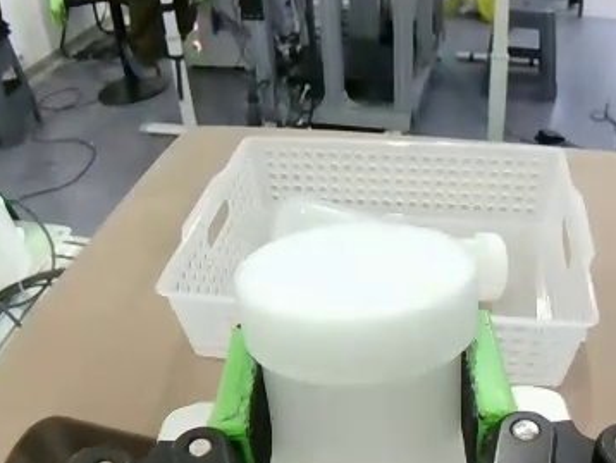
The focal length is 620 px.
- If I'm looking through this camera, how far away is point 126,186? Round it. Tell me briefly.
- Estimated at 2.3 m.
- Can you tell if point 293,284 is more than 0.2 m away from the camera?
- No
- What is the distance between the camera and point 215,111? Round it. Tell me briefly.
- Around 2.8 m.
- Point 133,443 is how far from the camera? Round it. Answer in a sentence.
- Its depth is about 0.4 m.
- i need the depth for point 420,40
Round it. Tell me briefly.
- Approximately 2.4 m.
- Is point 408,393 set back farther from the camera than point 365,97?
- No
